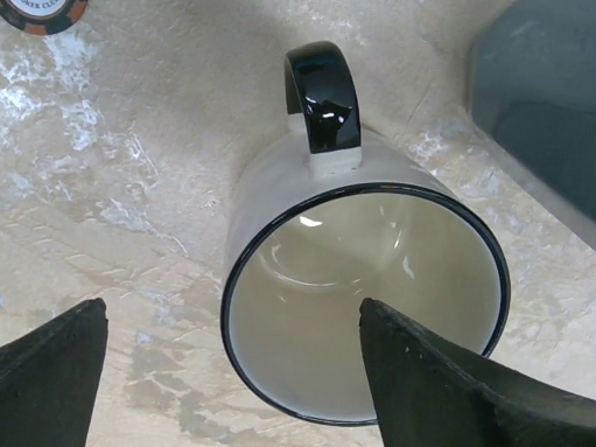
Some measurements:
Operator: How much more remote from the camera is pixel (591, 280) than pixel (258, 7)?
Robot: Around 7.2 cm, I think.
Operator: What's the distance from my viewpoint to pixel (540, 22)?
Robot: 16.2 cm from the camera.
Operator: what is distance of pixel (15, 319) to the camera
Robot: Close to 24.2 cm.
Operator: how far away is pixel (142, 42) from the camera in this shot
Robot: That's 19.6 cm.
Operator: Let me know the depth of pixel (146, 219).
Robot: 22.8 cm.
